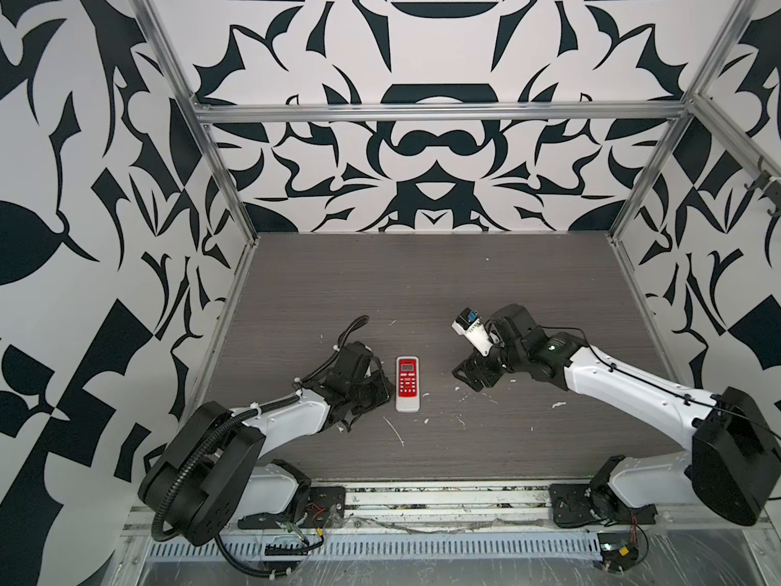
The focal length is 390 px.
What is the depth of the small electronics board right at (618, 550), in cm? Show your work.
True size ~ 6.9 cm
Opposite edges: (599, 550), (638, 550)
Size in the image = 638 - 599 = 39 px
Distance = focal length * true size / size in the image = 390 * 6.9 / 39 = 69.0 cm
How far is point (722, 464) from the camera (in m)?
0.415
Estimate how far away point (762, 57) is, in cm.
77.1
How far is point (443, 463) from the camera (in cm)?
81.0
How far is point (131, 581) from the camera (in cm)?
71.5
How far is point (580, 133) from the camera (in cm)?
101.6
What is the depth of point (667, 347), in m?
1.034
